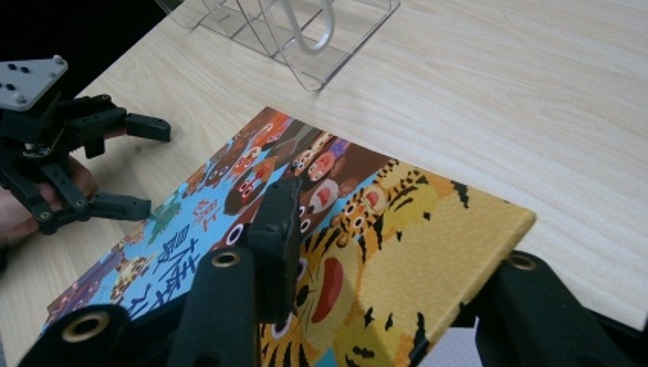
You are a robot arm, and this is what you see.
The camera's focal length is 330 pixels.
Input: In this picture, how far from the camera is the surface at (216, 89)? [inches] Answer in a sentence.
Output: The camera sees the surface at (216, 89) at a depth of 14.2 in.
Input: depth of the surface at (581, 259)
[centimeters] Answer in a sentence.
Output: From the lens, the surface at (581, 259) is about 18.8 cm away.
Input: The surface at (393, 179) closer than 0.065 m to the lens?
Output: No.
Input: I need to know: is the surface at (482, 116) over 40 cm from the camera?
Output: No.
